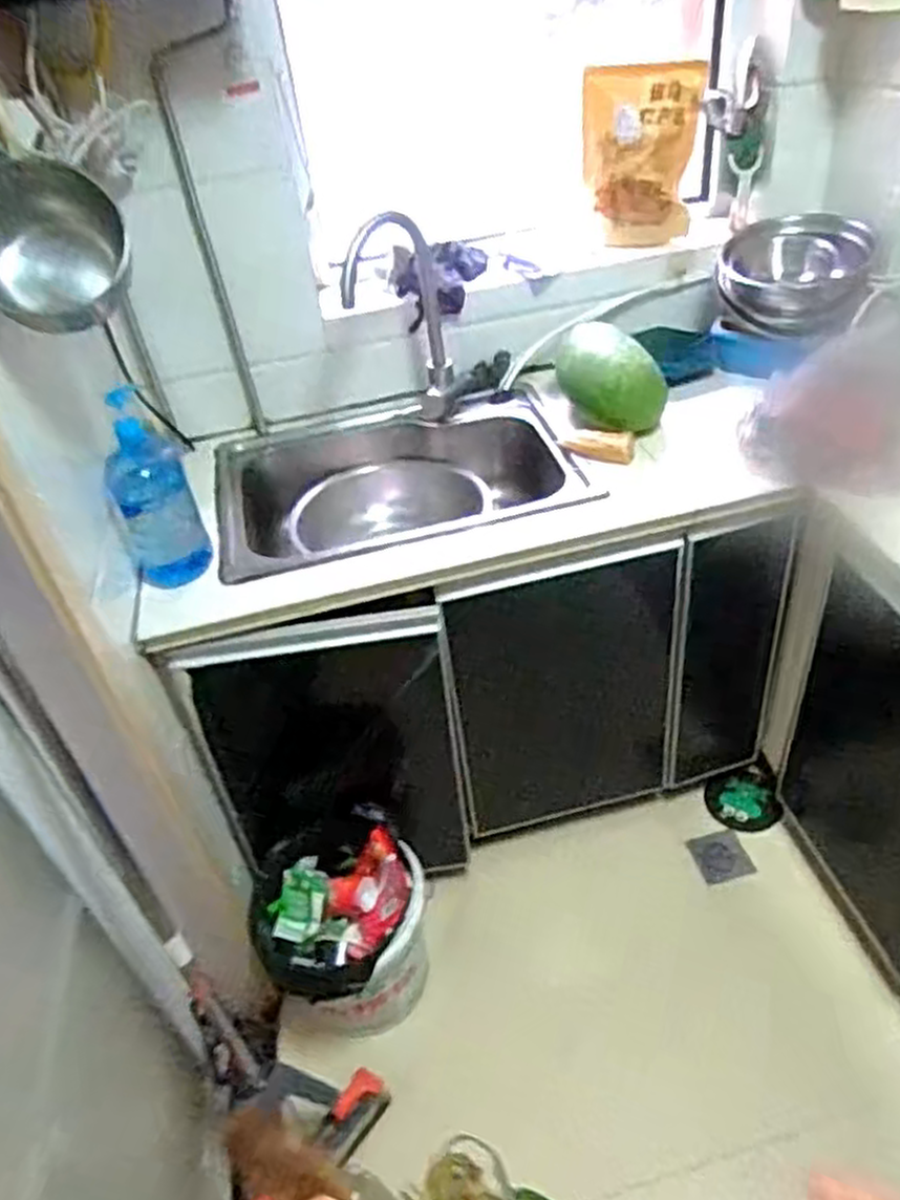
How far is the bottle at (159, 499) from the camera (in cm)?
120.1
